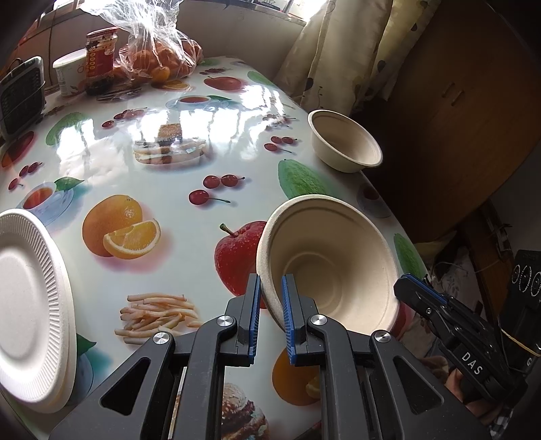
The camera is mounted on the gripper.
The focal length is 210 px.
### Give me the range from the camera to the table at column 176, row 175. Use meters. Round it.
0.20 meters.

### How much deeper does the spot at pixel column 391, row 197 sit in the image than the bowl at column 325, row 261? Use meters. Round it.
0.66 meters.

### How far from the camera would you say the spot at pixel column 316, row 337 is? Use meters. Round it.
0.07 meters.

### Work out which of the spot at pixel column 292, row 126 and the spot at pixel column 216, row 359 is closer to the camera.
The spot at pixel column 216, row 359.

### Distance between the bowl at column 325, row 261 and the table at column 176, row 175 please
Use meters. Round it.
0.18 meters.

